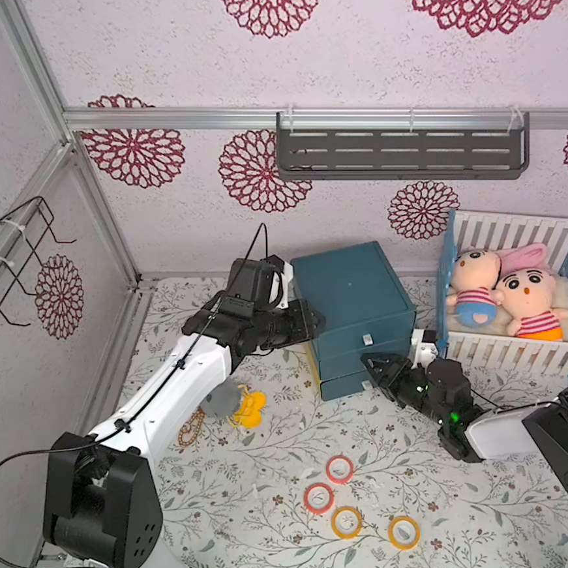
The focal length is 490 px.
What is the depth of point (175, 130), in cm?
99.1
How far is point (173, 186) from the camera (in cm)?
108.7
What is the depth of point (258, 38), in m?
0.852
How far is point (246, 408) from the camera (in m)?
0.995
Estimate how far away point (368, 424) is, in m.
0.980
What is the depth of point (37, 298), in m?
0.908
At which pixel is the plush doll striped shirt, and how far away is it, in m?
(525, 297), 1.001 m
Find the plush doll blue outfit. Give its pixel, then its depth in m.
(477, 274), 1.051 m
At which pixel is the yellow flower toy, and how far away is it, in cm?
(250, 415), 98.9 cm
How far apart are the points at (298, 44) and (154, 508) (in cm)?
78.4
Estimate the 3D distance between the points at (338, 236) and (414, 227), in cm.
18.9
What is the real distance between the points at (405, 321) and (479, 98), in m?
0.465
